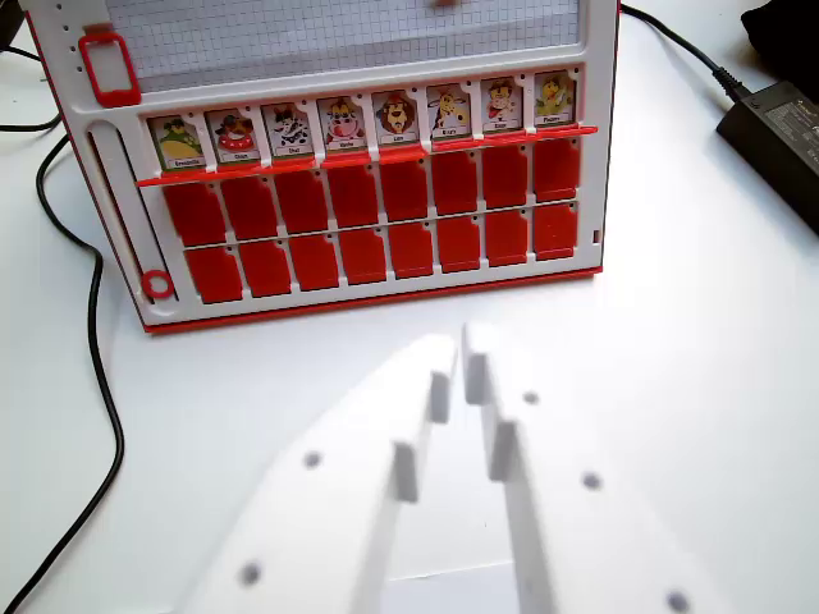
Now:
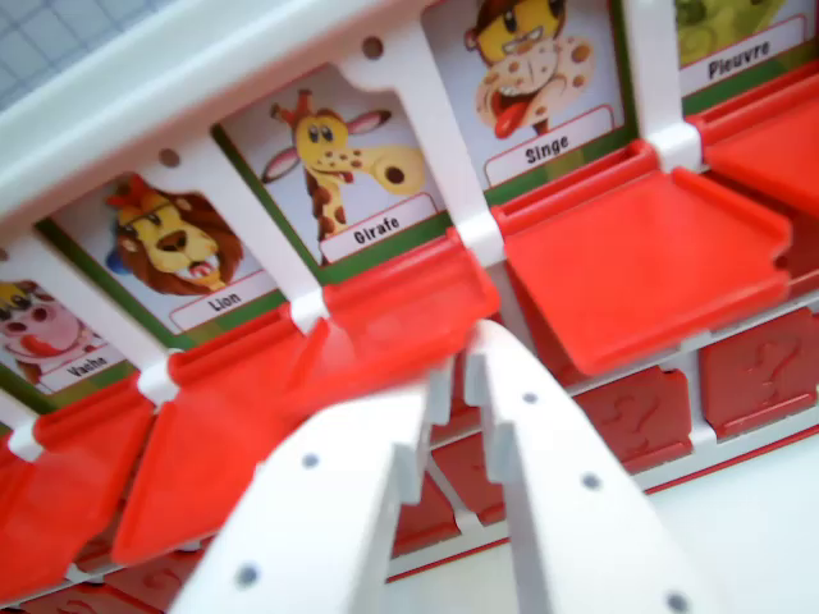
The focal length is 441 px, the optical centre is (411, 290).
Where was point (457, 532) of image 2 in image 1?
[430, 274]
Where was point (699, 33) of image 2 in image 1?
[541, 109]
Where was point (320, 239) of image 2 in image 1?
[433, 128]
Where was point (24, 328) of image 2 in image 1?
[339, 123]
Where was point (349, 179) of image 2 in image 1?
[448, 114]
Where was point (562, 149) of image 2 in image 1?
[504, 127]
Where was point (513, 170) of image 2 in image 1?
[491, 128]
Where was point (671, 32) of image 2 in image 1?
[534, 106]
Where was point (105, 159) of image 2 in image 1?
[404, 83]
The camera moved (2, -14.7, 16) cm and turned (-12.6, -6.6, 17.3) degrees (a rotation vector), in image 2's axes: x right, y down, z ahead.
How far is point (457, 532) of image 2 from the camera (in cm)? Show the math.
In image 1: (430, 274)
Lens distortion: small
Without the rotation = (430, 274) rotated by (12.6, 6.6, -17.3) degrees = (461, 162)
Disparity in y = 162 - 532 = -370 px
Pixels from centre = 162 - 290 = -128 px
Depth = (focal length · move down - pixels from centre · move ahead) / disparity = (441 · (-14.7) - (-128) · 16) / (-370) = (-6482.7 - (-2048)) / (-370) = -4434.7 / (-370) = 12.0 cm
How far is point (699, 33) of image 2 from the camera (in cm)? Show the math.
In image 1: (541, 109)
Lens distortion: small
Without the rotation = (541, 109) rotated by (12.6, 6.6, -17.3) degrees = (533, -73)
Disparity in x = 533 - 699 = -166 px
Pixels from centre = 533 - 411 = 122 px
Depth = (focal length · move right - pixels from centre · move ahead) / disparity = (441 · 2 - 122 · 16) / (-166) = (882 - 1952) / (-166) = -1070 / (-166) = 6.4 cm
